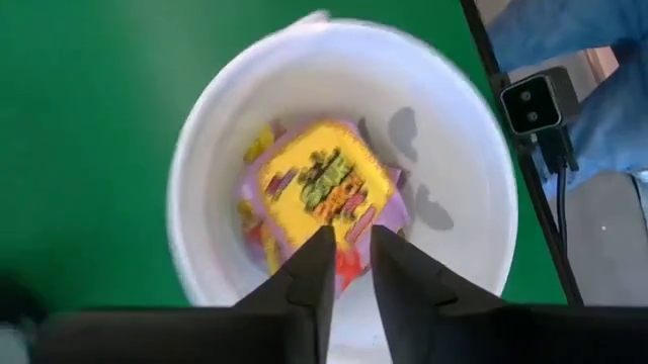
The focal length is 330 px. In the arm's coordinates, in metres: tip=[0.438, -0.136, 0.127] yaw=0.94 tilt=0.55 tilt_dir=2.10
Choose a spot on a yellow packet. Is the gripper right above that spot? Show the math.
Yellow packet: at (324, 187)
Spot straight below the gripper: (296, 238)
Offset right in the picture ≈ 0.004 m
Offset up in the picture ≈ 0.027 m
Picture right, in the arm's axes = (cos(yaw), sin(yaw)) = (cos(0.94), sin(0.94)) = (0.590, 0.808)
Picture up, in the arm's axes = (-sin(yaw), cos(yaw)) = (-0.808, 0.590)
Move = offset right * picture right + offset up * picture up = 0.004 * (0.590, 0.808) + 0.027 * (-0.808, 0.590) = (-0.019, 0.019) m
New position = tip + move = (0.438, -0.136) + (-0.019, 0.019) = (0.419, -0.117) m
Distance to move = sqrt((-0.019)^2 + 0.019^2) = 0.027 m
Lined up (within 0.02 m)? 0.027 >= 0.02, so no
